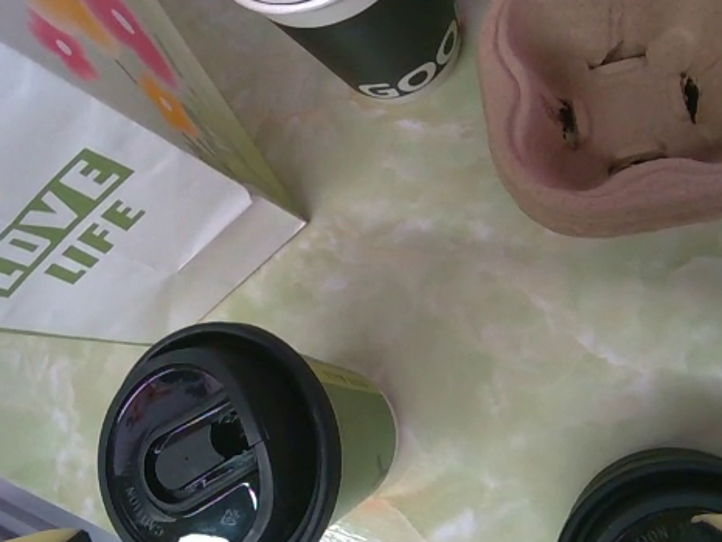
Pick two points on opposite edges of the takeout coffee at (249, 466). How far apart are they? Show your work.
True size ~ 8.2 cm
Edge pixels: (141, 358), (321, 538)
Size in the image = sqrt((321 - 141)**2 + (538 - 358)**2) = 255 px
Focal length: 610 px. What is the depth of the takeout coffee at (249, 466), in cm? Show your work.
Distance = focal length * true size / size in the image = 610 * 8.2 / 255 = 19.6 cm
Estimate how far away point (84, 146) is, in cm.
19.8
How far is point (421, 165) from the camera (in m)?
0.303
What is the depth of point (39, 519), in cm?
37.4
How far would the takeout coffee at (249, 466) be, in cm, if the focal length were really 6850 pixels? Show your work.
Distance = focal length * true size / size in the image = 6850 * 8.2 / 255 = 220.3 cm
